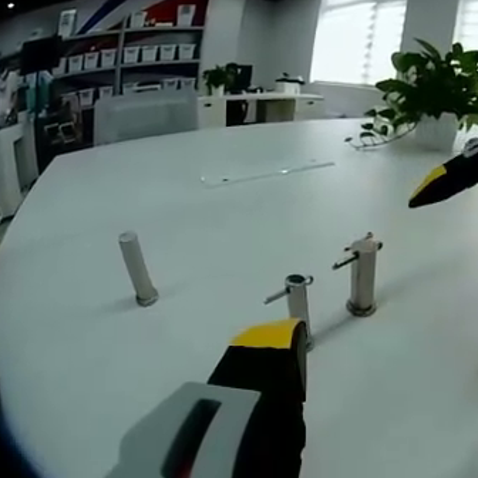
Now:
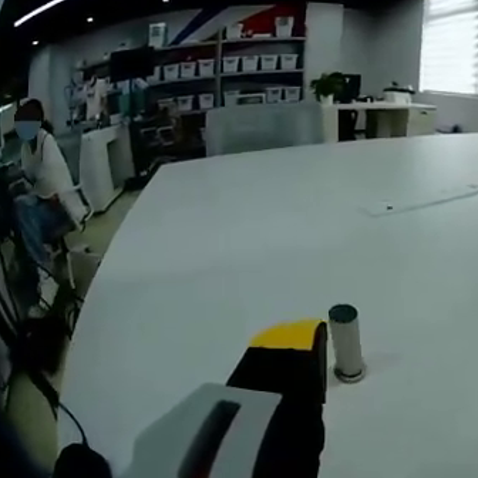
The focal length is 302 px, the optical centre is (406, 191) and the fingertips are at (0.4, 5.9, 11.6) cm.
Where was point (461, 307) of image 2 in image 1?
[263, 259]
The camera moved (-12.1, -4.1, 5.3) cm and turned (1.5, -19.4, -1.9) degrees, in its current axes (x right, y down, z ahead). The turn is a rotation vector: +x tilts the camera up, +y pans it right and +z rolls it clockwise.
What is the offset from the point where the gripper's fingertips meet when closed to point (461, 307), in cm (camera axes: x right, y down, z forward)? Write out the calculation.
In image 1: (263, 259)
Lens distortion: too large to triangulate
Depth ≈ 28.0 cm
Right of the camera ≈ 5.5 cm
Down from the camera ≈ 11.5 cm
From the fingertips = (right, down, depth) − fingertips = (5.5, 11.5, 28.0) − (0.4, 5.9, 11.6) = (5.1, 5.6, 16.4) cm
Between the fingers? no
